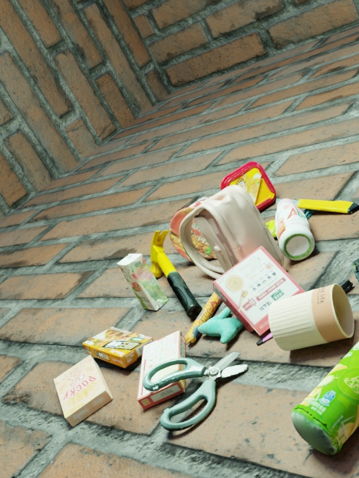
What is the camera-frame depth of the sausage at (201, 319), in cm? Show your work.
Opposite edges: (218, 295), (186, 345)
Physical span across the line of sight: about 11.1 cm
Span in the image = sqrt((218 - 186)^2 + (345 - 295)^2) = 59 px
Focal length: about 610 px
Depth = focal length * physical span / span in the image = 610 * 11.1 / 59 = 114.8 cm
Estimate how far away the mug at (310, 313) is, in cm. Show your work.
Opposite edges: (269, 327), (351, 308)
Physical span across the line of sight: about 12.9 cm
Span in the image = sqrt((351 - 269)^2 + (327 - 308)^2) = 84 px
Depth = focal length * physical span / span in the image = 610 * 12.9 / 84 = 93.7 cm
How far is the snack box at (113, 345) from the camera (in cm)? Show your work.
Opposite edges: (82, 345), (152, 340)
Physical span across the line of sight: about 13.6 cm
Span in the image = sqrt((152 - 82)^2 + (345 - 340)^2) = 70 px
Depth = focal length * physical span / span in the image = 610 * 13.6 / 70 = 118.5 cm
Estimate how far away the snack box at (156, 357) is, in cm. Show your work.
Opposite edges: (179, 331), (144, 409)
Physical span across the line of sight: about 14.9 cm
Span in the image = sqrt((179 - 144)^2 + (409 - 331)^2) = 85 px
Depth = focal length * physical span / span in the image = 610 * 14.9 / 85 = 106.9 cm
